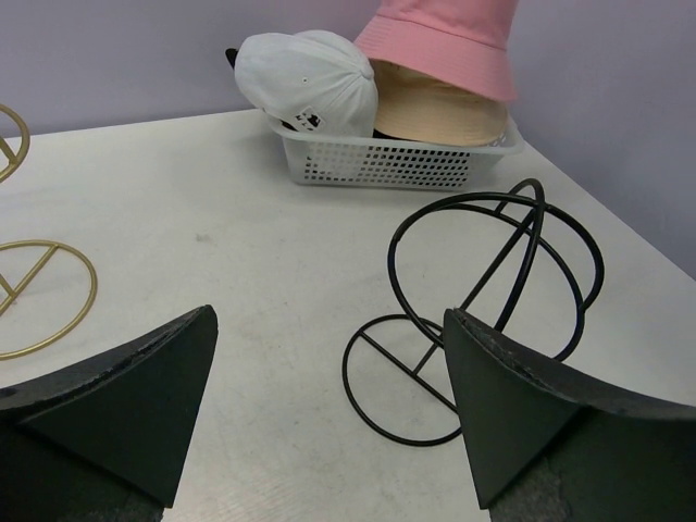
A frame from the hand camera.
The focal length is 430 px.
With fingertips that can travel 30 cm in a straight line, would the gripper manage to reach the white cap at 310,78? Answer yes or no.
no
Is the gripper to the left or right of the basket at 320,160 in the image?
right
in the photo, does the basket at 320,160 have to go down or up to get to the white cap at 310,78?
up
